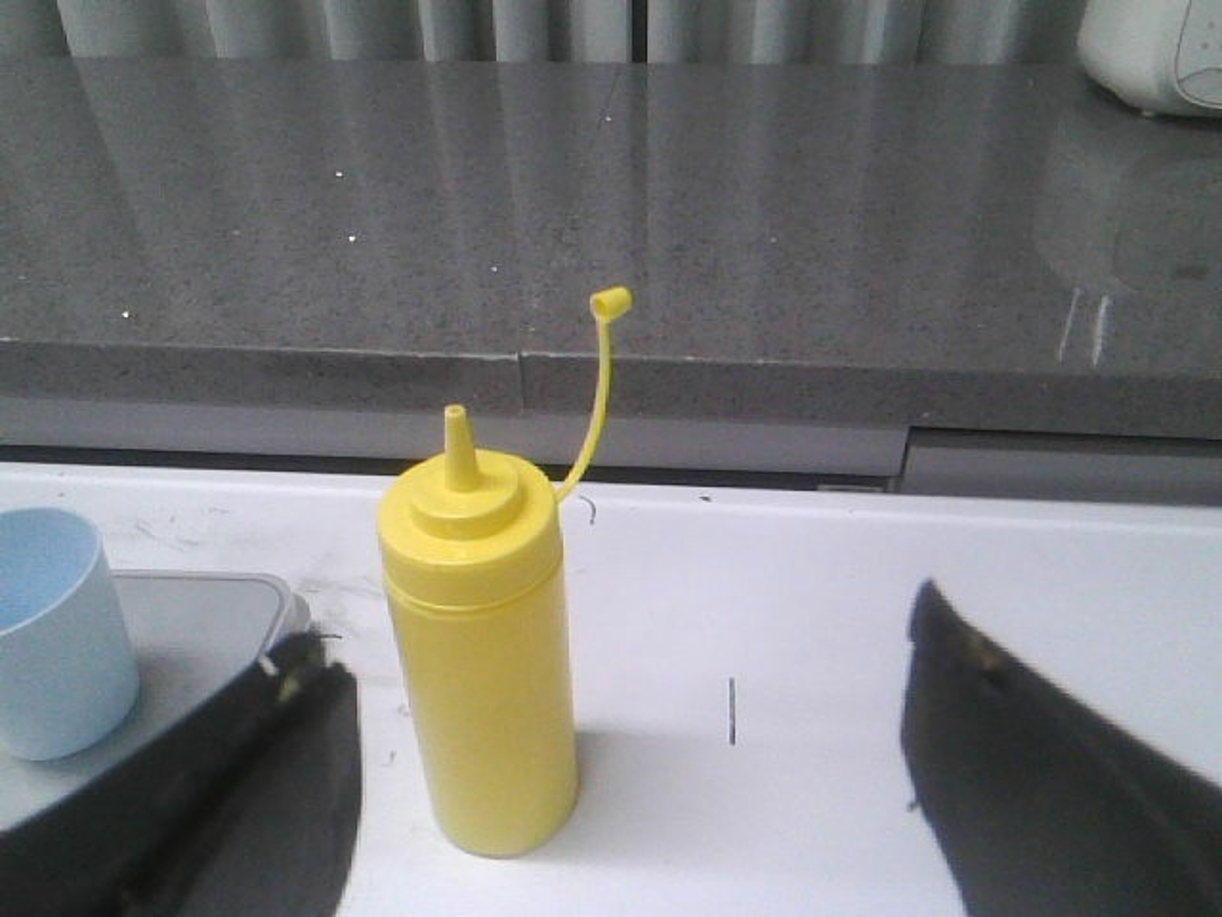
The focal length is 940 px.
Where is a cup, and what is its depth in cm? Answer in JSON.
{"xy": [69, 682], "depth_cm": 35.4}
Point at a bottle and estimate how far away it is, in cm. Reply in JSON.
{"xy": [468, 520], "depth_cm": 29.5}
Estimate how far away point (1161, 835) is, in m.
0.07
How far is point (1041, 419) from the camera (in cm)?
51.8
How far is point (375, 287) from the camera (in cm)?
60.1
